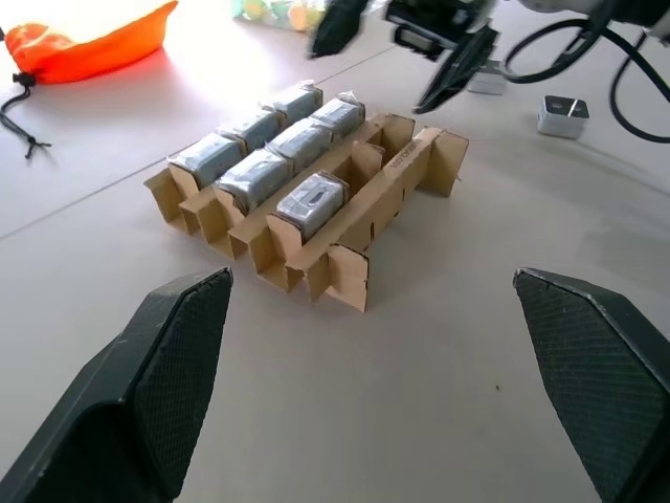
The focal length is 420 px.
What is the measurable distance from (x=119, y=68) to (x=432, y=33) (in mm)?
388

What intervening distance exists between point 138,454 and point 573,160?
40.4 cm

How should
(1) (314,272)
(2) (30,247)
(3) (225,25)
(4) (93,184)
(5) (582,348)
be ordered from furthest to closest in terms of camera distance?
(3) (225,25) > (4) (93,184) > (2) (30,247) > (1) (314,272) > (5) (582,348)

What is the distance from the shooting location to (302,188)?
0.25m

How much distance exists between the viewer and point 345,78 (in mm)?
470

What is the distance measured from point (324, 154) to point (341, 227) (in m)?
0.08

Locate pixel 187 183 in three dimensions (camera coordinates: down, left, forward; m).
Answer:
(-0.047, 0.100, 0.276)

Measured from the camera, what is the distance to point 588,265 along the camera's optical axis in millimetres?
275

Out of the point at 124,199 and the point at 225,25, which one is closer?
the point at 124,199

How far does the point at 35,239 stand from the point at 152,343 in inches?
11.22

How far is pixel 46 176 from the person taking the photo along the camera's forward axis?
33.4 cm

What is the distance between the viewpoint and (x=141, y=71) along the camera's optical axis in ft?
1.59

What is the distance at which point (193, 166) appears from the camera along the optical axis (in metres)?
0.27

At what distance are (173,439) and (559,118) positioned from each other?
0.42 meters

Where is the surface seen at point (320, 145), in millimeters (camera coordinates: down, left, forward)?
(-79, 11, 299)

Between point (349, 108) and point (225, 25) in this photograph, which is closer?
point (349, 108)

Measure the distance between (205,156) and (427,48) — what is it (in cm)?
18.2

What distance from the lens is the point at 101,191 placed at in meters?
0.32

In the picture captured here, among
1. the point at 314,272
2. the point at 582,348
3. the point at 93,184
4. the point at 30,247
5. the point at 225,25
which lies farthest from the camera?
the point at 225,25

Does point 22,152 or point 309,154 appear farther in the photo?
point 22,152

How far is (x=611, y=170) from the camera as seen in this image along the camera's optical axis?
355 mm

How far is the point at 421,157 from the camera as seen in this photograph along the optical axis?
0.30 metres

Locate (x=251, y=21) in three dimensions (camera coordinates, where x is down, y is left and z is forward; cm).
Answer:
(-34.5, 12.6, 60.6)
